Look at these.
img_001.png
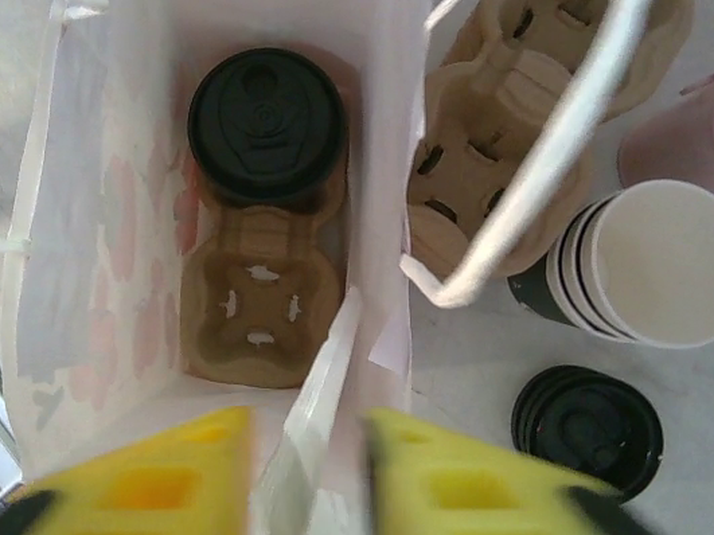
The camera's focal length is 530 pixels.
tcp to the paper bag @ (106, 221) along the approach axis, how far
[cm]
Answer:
12.5
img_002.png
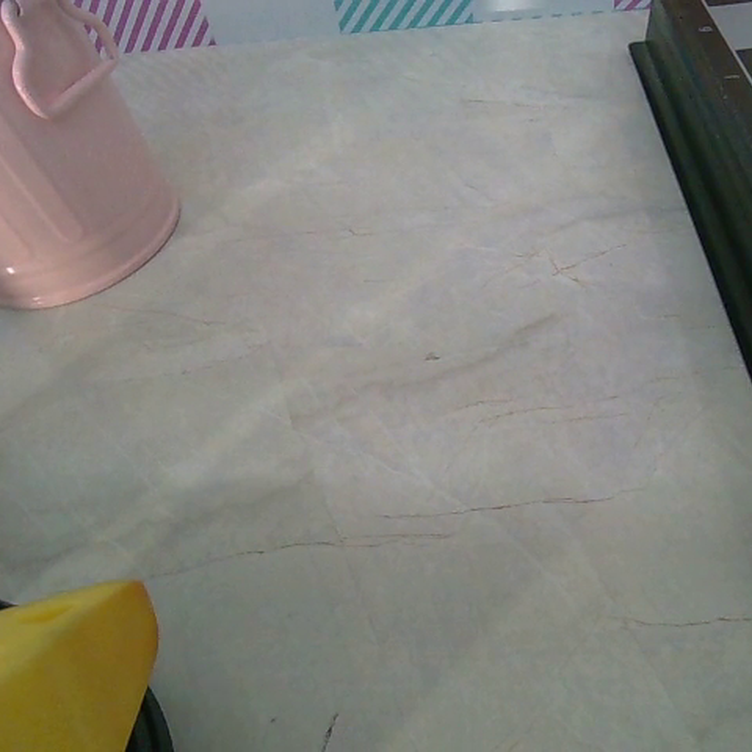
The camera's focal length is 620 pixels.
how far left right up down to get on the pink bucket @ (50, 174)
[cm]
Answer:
left by 14.2, up by 4.2
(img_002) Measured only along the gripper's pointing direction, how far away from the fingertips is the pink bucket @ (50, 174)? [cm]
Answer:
15.5
